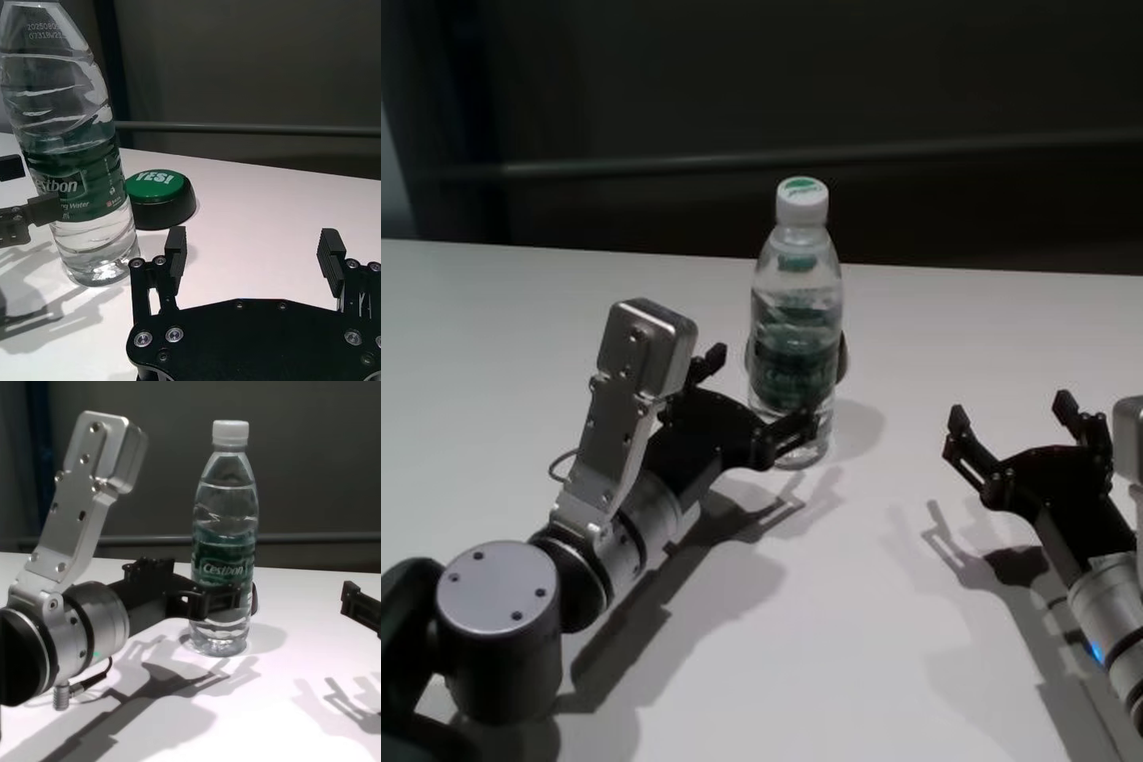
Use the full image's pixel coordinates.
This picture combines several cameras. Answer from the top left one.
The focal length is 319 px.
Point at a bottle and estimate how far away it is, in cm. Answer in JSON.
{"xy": [65, 137], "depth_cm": 20.0}
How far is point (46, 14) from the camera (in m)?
0.184
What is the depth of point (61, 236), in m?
0.239
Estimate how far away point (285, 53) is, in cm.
78.4
